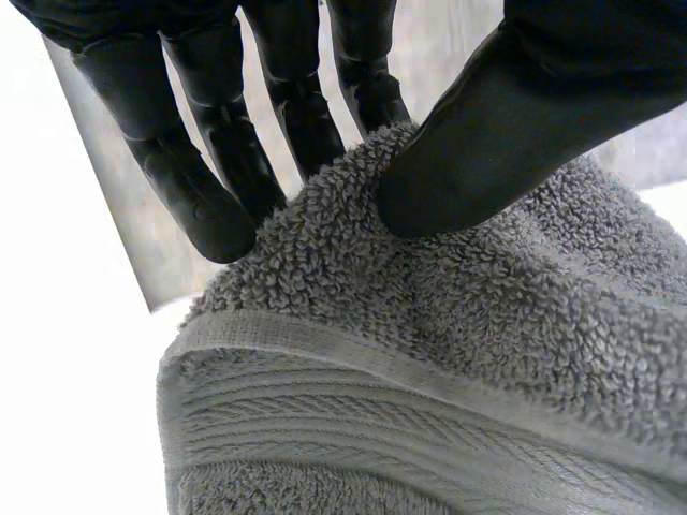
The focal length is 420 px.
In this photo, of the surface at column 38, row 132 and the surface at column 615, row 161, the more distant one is the surface at column 615, row 161.
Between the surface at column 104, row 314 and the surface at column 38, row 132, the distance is 10 in.
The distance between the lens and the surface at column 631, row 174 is 27 in.
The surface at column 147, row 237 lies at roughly 26 in from the camera.
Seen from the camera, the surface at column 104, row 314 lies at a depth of 22 in.
